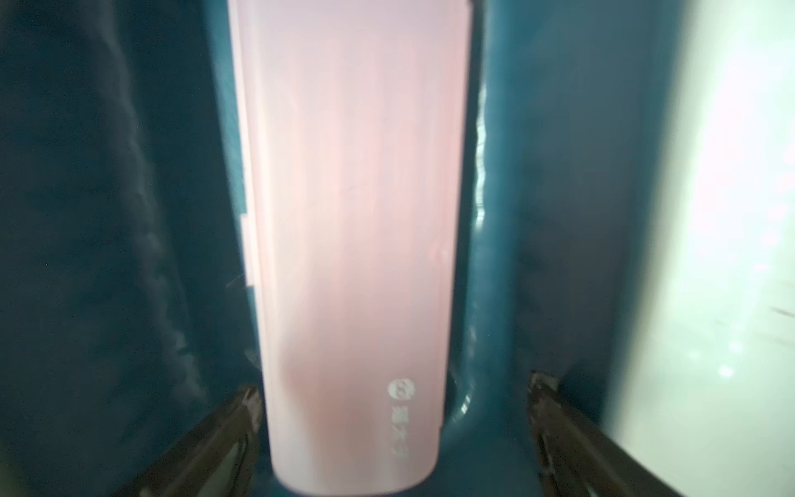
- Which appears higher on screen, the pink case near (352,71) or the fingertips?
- the pink case near (352,71)
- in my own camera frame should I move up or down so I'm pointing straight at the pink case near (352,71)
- up
